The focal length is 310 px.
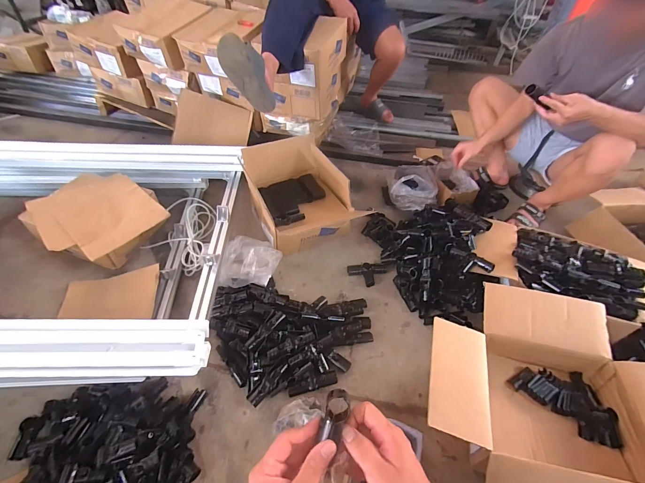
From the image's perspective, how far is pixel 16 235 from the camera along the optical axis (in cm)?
115.2

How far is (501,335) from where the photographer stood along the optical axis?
2.611 feet

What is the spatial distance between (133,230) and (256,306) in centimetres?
48.5

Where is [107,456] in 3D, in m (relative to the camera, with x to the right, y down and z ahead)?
(-0.443, 0.445, 0.643)

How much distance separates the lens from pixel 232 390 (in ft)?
2.657

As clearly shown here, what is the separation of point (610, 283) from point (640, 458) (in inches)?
16.51

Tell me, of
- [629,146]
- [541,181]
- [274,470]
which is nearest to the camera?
[274,470]

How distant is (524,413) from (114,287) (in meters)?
1.190

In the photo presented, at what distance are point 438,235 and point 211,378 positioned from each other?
817mm

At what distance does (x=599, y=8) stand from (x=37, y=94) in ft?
9.263

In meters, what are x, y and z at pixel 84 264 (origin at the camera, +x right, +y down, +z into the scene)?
(-0.808, 0.079, 1.058)

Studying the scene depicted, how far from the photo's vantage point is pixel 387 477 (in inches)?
13.21

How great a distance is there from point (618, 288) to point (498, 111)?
0.887m

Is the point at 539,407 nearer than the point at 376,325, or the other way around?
the point at 539,407

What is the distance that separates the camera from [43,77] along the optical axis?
1972 millimetres

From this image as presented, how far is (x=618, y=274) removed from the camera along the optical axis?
907mm

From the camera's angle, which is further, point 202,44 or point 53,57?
point 53,57

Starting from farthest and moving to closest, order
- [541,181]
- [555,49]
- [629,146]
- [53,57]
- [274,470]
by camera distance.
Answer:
1. [53,57]
2. [541,181]
3. [555,49]
4. [629,146]
5. [274,470]

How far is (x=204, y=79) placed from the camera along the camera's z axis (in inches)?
54.47

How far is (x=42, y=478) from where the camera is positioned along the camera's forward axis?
2.123 feet

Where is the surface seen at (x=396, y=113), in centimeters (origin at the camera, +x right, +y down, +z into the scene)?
(49.2, -84.5, 205.9)

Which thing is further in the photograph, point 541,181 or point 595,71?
point 541,181

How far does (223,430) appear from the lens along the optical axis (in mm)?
751
